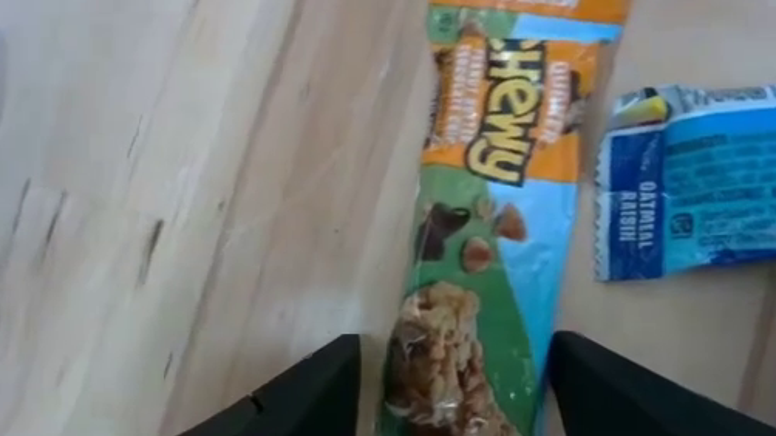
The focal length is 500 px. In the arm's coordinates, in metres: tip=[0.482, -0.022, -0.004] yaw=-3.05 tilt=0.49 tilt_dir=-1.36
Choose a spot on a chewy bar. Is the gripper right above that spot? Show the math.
Chewy bar: at (481, 297)
Going straight down, the gripper lands at: (461, 358)
Gap right in the picture ≈ 0.004 m
Gap up in the picture ≈ 0.012 m
Picture right, in the arm's axes = (cos(yaw), sin(yaw)) = (cos(-3.05), sin(-3.05)) = (-0.996, -0.091)
Picture up, in the arm's axes = (-sin(yaw), cos(yaw)) = (0.091, -0.996)
Move = gap right · picture right + gap up · picture up = 0.004 · (-0.996, -0.091) + 0.012 · (0.091, -0.996) = (-0.003, -0.012) m
New position = tip + move = (0.482, -0.022) + (-0.003, -0.012) = (0.479, -0.034) m
Distance to move = √((-0.003)² + (-0.012)²) = 0.012 m
Lined up (within 0.02 m)? 0.012 < 0.02, so yes
